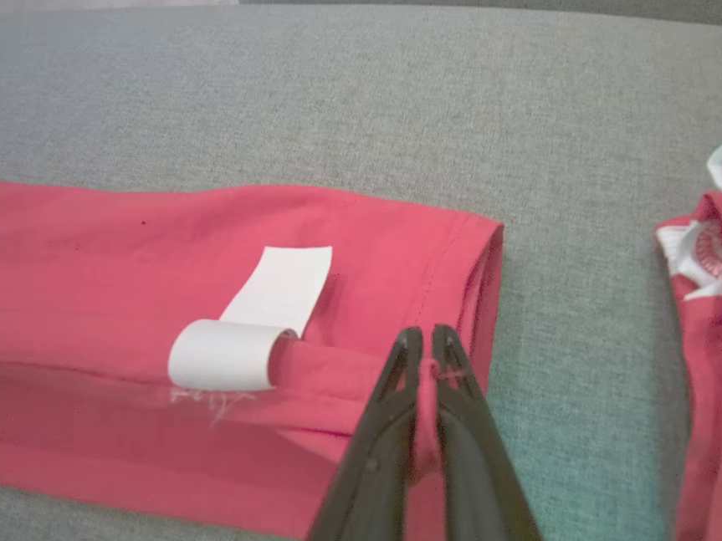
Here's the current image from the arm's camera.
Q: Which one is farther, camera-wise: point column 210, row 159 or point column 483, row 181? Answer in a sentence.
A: Comparing how far point column 210, row 159 and point column 483, row 181 are from the camera, the farther is point column 210, row 159.
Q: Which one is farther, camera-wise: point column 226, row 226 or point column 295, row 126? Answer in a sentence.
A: Comparing how far point column 226, row 226 and point column 295, row 126 are from the camera, the farther is point column 295, row 126.
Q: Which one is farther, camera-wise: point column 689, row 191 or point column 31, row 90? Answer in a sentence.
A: Comparing how far point column 689, row 191 and point column 31, row 90 are from the camera, the farther is point column 31, row 90.
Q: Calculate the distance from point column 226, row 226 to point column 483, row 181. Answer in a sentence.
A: The real-world distance between point column 226, row 226 and point column 483, row 181 is approximately 10.7 centimeters.
